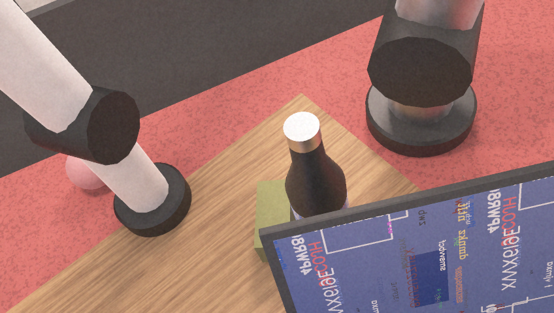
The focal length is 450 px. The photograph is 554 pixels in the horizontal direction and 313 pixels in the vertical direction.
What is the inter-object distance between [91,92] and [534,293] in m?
0.454

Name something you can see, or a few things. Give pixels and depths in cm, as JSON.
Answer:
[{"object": "bottle", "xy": [311, 170], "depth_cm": 39.9}]

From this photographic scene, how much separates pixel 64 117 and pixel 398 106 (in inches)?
15.17

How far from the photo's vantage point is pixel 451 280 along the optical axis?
389mm

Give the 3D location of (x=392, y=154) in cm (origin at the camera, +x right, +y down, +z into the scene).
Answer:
(15.5, -0.2, 60.8)

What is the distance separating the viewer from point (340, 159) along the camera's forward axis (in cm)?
61.8

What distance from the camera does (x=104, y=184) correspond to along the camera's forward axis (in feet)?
2.143

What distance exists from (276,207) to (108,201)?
0.874 feet

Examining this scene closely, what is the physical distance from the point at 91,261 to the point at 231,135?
0.259 m

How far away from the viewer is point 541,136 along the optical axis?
58.1 cm

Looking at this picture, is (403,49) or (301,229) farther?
(403,49)

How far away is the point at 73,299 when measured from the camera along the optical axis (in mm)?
579

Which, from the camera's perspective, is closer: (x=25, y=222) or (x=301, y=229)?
(x=301, y=229)

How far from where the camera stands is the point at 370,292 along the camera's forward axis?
39.0 cm

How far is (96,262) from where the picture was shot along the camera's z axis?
0.603 m

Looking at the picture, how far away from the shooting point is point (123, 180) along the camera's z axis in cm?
52.4

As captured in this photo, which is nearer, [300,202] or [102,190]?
[300,202]

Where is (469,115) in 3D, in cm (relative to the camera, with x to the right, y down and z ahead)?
(24.5, -5.2, 57.8)
